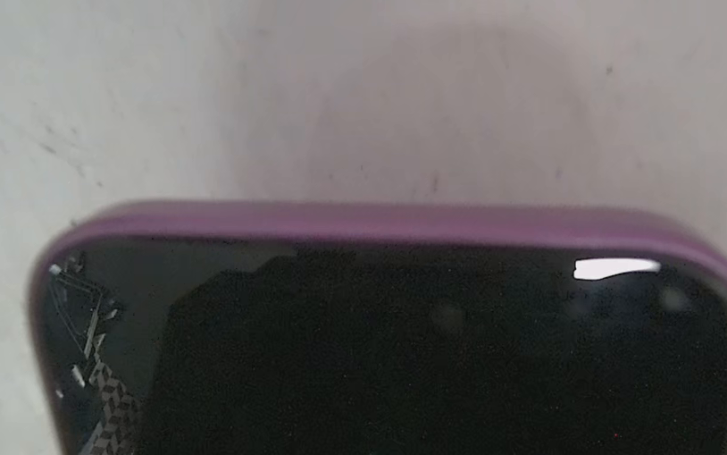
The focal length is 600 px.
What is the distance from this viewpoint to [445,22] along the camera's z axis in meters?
0.079

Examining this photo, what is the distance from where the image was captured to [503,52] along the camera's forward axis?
0.257 ft

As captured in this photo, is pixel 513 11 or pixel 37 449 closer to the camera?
pixel 513 11

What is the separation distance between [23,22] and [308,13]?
0.042 m

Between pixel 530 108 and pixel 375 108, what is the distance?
20mm

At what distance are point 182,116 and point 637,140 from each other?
6.2 centimetres

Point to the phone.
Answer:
(393,380)

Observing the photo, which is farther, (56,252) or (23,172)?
(23,172)

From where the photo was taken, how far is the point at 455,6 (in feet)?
0.257

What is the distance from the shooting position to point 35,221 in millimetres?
93

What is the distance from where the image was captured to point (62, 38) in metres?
0.087

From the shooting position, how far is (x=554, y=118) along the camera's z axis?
79 millimetres

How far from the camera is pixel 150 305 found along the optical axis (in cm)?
6.5

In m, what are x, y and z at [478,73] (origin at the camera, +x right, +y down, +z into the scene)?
(0.015, -0.018, 0.079)

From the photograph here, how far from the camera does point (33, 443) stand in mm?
100

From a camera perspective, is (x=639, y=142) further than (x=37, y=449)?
No

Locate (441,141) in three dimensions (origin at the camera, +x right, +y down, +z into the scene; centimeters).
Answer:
(1.1, -1.0, 8.1)

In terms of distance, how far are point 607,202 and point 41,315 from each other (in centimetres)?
7.1
